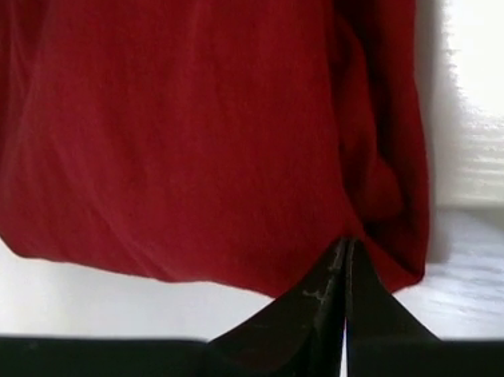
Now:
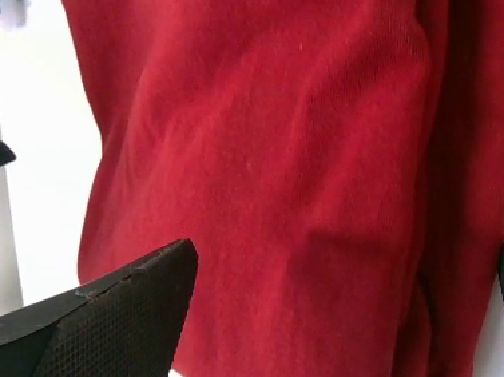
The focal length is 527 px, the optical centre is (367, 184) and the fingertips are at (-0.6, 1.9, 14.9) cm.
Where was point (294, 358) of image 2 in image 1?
[225, 113]
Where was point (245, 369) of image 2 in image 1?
[176, 165]
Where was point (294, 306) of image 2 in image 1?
[213, 58]
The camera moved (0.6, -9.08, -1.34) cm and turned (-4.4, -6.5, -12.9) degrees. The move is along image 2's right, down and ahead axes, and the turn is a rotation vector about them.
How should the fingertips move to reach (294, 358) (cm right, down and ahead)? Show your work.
Same point in image 1: (225, 113)
Lens distortion: small
Corrected for the turn = (225, 113) rotated by (4.4, 6.5, 12.9) degrees = (309, 50)
Parallax in y = 50 - 358 = -308 px
Pixels from centre = 50 - 184 = -134 px
Depth = (focal length × move down - pixels from centre × move ahead) / parallax = (527 × (-9.08) - (-134) × (-1.34)) / (-308) = (-4785.16 - 179.56) / (-308) = -4964.72 / (-308) = 16.1 cm
Right of the camera = (x - centre x) × depth / focal length = (294 - 367) × 16.1 / 527 = -2.2 cm
Down from the camera = (y - centre y) × depth / focal length = (358 - 184) × 16.1 / 527 = 5.3 cm
From the fingertips = (right, down, depth) - fingertips = (-2.2, 5.3, 16.1) - (-0.6, 1.9, 14.9) = (-1.6, 3.4, 1.2) cm
If I closed now, would that point be between the fingertips? no
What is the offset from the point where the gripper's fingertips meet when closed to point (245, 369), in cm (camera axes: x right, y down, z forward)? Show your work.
Same point in image 1: (176, 165)
Lens distortion: small
Corrected for the turn = (176, 165) rotated by (4.4, 6.5, 12.9) degrees = (253, 91)
Parallax in y = 91 - 369 = -278 px
Pixels from centre = 91 - 184 = -93 px
Depth = (focal length × move down - pixels from centre × move ahead) / parallax = (527 × (-9.08) - (-93) × (-1.34)) / (-278) = (-4785.16 - 124.62) / (-278) = -4909.78 / (-278) = 17.7 cm
Right of the camera = (x - centre x) × depth / focal length = (245 - 367) × 17.7 / 527 = -4.1 cm
Down from the camera = (y - centre y) × depth / focal length = (369 - 184) × 17.7 / 527 = 6.2 cm
From the fingertips = (right, down, depth) - fingertips = (-4.1, 6.2, 17.7) - (-0.6, 1.9, 14.9) = (-3.5, 4.3, 2.8) cm
If I closed now, would that point be between the fingertips? no
